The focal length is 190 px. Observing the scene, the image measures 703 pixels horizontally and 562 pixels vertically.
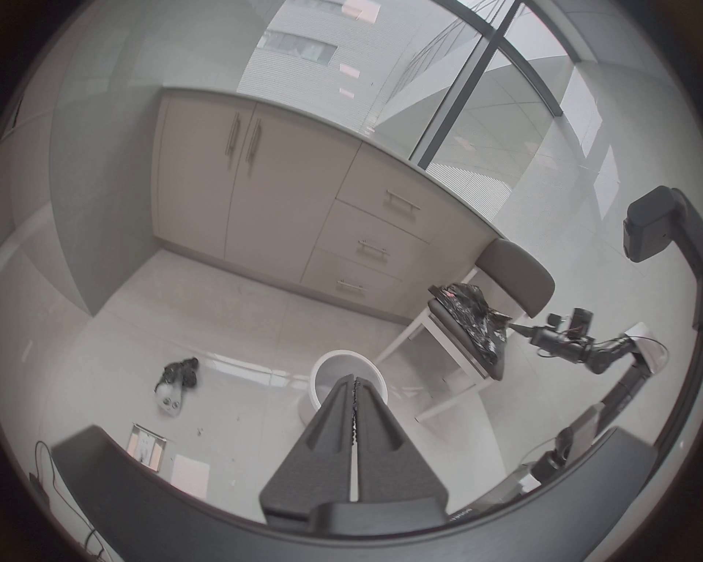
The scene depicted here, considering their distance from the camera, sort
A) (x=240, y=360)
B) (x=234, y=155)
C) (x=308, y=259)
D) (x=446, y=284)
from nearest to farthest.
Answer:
(x=234, y=155)
(x=240, y=360)
(x=308, y=259)
(x=446, y=284)

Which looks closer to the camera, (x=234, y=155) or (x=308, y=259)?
(x=234, y=155)

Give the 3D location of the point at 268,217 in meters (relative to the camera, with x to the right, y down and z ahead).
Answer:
(-0.322, -0.246, 0.669)

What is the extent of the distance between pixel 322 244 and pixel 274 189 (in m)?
0.285

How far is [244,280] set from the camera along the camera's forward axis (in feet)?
2.897

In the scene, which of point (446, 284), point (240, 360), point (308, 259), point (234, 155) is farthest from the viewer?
point (446, 284)

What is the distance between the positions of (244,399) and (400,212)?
873mm

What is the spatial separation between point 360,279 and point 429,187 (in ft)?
1.638

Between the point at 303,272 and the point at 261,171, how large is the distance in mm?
452

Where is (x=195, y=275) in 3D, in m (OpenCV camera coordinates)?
(-0.755, -0.030, 0.751)

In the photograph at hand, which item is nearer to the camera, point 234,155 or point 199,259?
point 234,155

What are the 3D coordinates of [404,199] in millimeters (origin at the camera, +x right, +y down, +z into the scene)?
(191, -297, 641)

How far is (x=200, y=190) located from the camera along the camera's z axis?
1.832ft

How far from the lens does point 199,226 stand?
25.60 inches

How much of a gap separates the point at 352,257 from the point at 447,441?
1005mm

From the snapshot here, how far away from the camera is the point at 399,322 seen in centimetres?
118.0

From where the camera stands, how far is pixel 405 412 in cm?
73.7

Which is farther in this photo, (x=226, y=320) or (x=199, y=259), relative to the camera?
(x=199, y=259)

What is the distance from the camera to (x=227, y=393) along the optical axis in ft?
1.632

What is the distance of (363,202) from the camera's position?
66.2 centimetres

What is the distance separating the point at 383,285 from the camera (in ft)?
3.050

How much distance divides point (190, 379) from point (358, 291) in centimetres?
78.3

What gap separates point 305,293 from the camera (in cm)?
99.5
